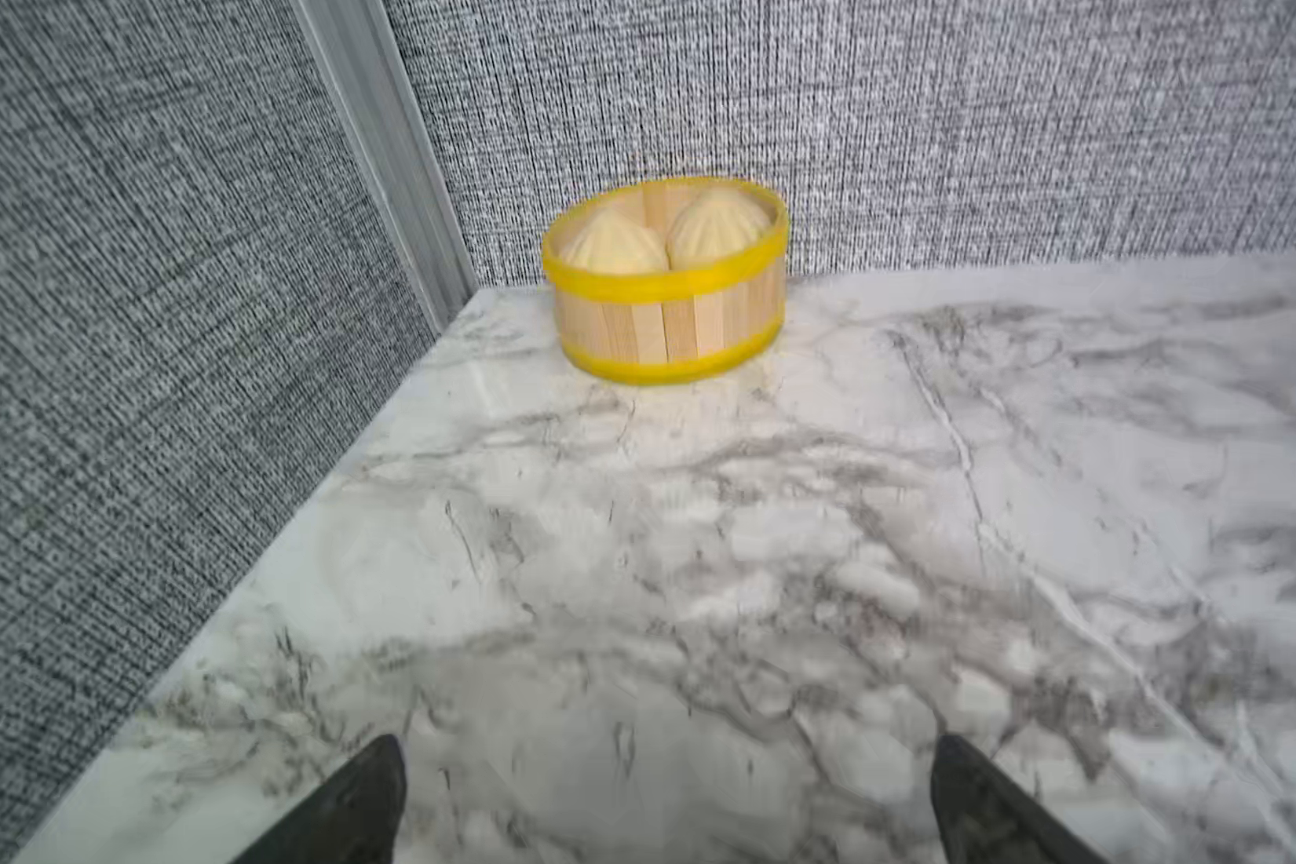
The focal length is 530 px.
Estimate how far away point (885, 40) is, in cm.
34.2
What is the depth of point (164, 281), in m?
0.28
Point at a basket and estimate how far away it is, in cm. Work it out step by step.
Position in the image: (676, 326)
Edge pixels: (549, 280), (783, 280)
Size in pixels = 783 − 549 = 234 px
Real size ≈ 13.8 cm
Distance from the camera = focal length × real size ÷ size in pixels = 530 × 13.8 ÷ 234 = 31.3 cm
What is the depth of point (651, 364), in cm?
30.2
